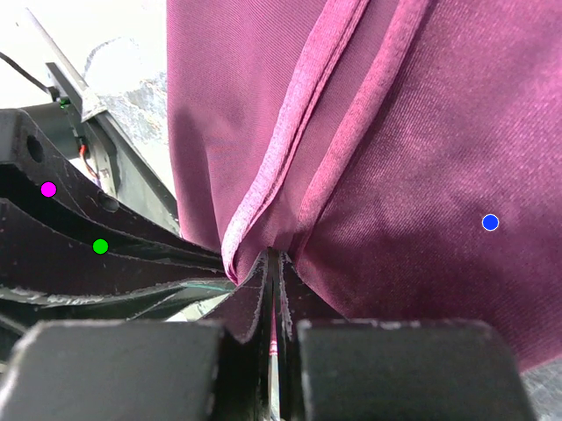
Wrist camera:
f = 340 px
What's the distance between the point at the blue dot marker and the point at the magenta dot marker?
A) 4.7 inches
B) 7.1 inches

A)

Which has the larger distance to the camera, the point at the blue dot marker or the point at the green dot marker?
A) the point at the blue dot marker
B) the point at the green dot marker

B)

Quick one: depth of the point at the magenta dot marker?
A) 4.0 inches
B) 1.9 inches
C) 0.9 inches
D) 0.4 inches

A)

